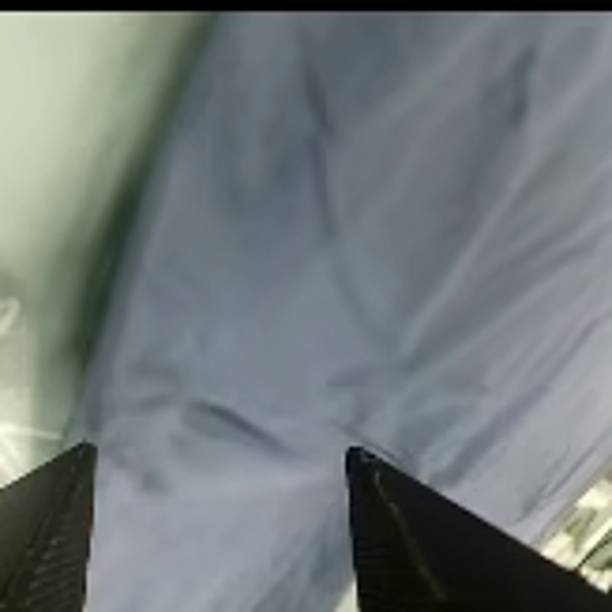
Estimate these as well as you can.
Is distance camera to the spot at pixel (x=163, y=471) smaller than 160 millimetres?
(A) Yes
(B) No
(B)
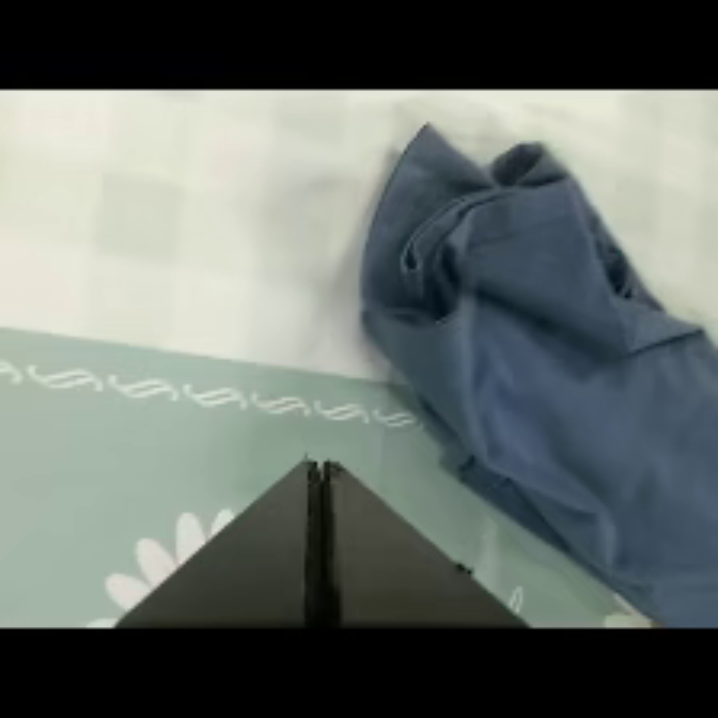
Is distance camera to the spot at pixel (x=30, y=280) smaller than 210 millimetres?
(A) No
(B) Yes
(A)
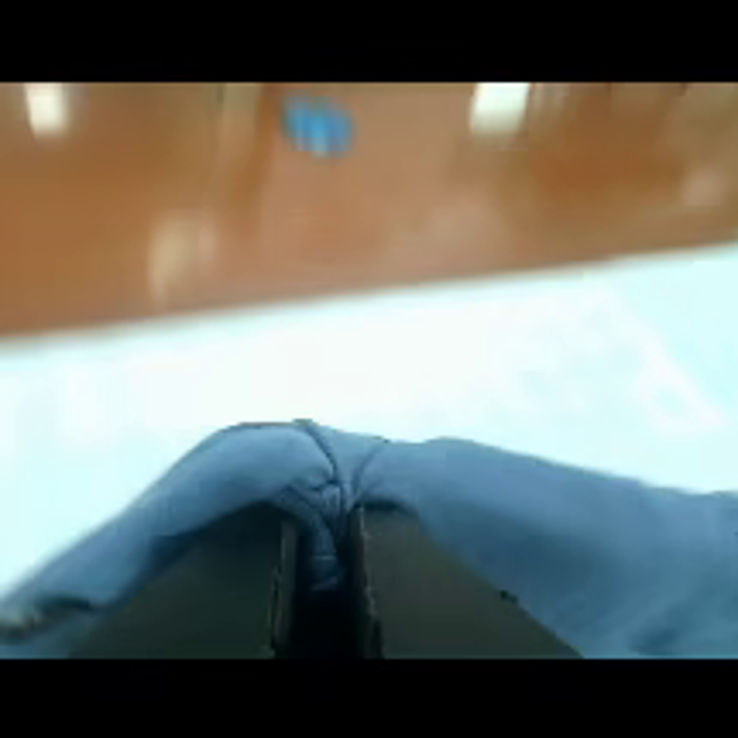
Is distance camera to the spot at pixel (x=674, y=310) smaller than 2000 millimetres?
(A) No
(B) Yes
(B)
